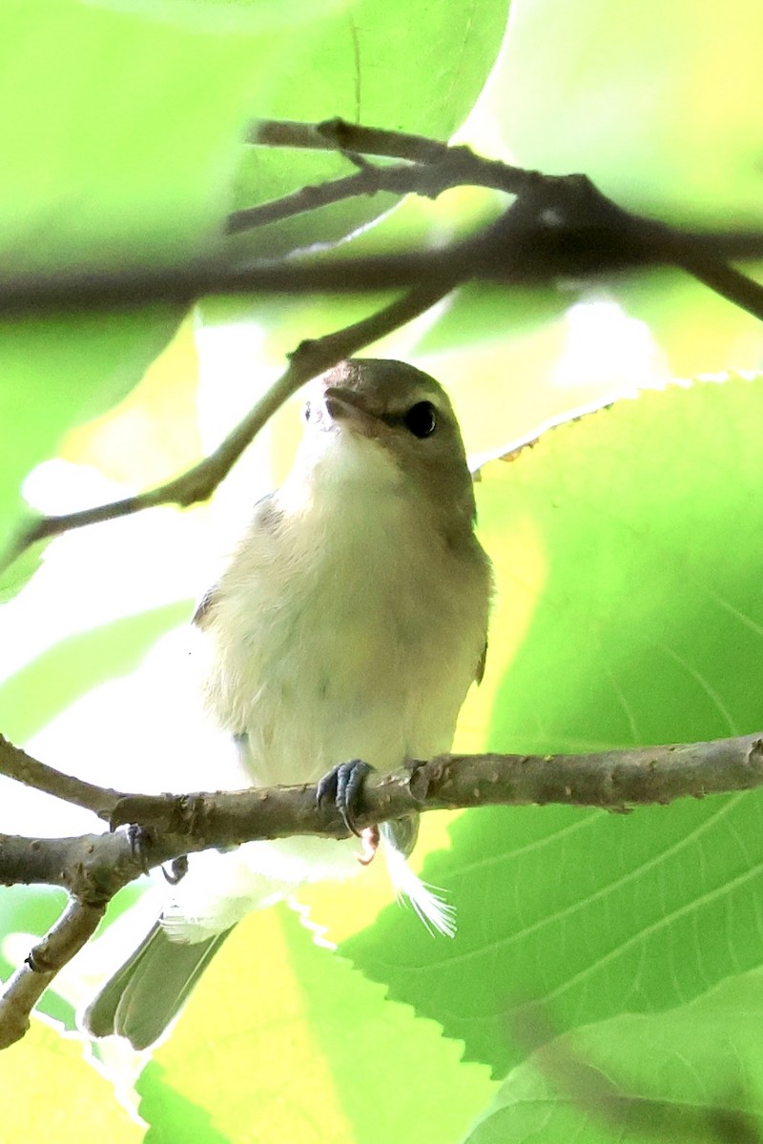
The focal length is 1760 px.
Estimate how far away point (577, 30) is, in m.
0.25
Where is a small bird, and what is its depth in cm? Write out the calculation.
Position in the image: (327, 657)
Edge pixels: (144, 1046), (430, 382)
Apparent span = √((430 - 144)² + (1046 - 382)²) = 723 px
Physical span ≈ 11.0 cm
Depth = focal length × physical span / apparent span = 1760 × 11.0 / 723 = 26.8 cm
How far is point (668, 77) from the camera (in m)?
0.25
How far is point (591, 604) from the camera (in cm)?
23.4
